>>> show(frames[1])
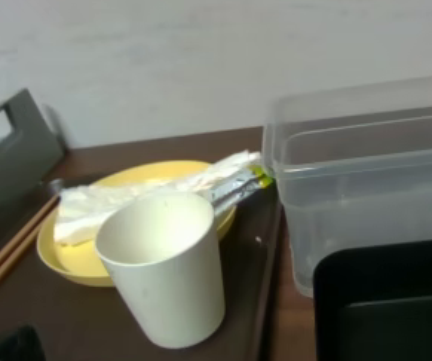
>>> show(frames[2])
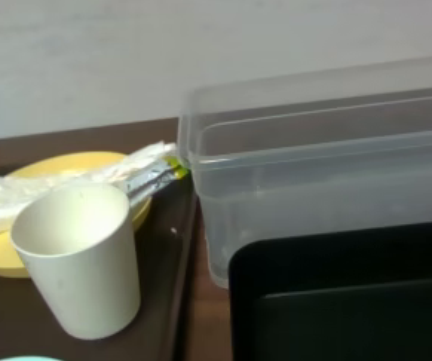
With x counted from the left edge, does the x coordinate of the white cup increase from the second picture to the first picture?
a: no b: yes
b
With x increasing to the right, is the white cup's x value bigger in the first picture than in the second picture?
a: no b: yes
b
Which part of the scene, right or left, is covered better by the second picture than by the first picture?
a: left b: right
b
